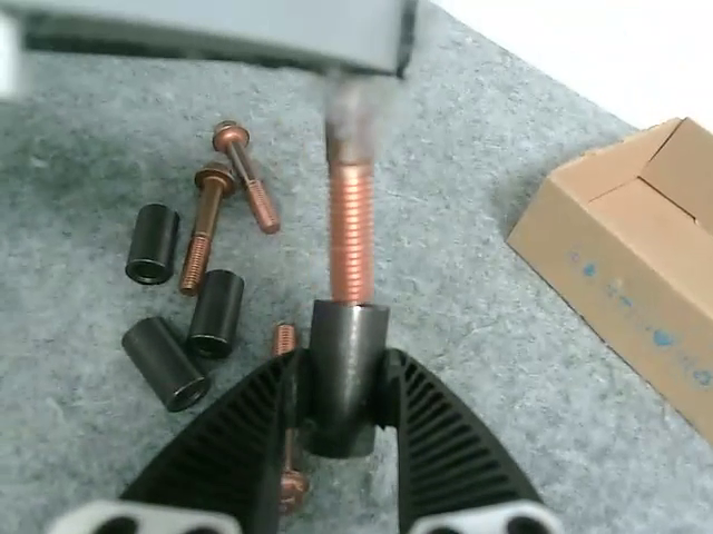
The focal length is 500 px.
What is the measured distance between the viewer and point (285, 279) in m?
0.235

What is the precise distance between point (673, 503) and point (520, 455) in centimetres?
6.8

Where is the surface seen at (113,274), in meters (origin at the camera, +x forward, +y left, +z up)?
(0.216, 0.110, -0.003)

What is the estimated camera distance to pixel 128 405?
0.183 meters

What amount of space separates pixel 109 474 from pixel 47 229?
0.380 feet

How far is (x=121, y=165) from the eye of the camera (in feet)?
0.843

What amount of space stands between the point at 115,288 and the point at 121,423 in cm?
6.0

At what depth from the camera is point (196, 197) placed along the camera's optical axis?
0.256m

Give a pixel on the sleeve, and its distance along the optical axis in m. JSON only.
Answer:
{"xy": [345, 389], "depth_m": 0.118}

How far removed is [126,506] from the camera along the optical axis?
7.2 cm

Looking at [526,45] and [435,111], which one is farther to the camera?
[526,45]

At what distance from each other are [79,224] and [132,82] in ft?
0.384

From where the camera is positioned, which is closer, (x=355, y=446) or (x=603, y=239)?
(x=355, y=446)

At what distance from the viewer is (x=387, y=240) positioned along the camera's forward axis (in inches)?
10.50

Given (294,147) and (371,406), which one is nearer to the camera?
(371,406)

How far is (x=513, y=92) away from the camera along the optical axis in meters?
0.408

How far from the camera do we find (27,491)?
15.9 cm

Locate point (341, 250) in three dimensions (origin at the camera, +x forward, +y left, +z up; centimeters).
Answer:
(12.0, 0.7, 0.4)
